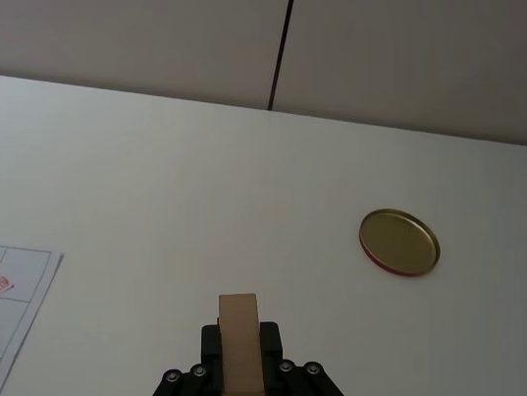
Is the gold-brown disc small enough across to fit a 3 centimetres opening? No
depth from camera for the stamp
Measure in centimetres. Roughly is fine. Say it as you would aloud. Sixteen centimetres
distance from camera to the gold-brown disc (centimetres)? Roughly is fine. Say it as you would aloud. Thirty centimetres
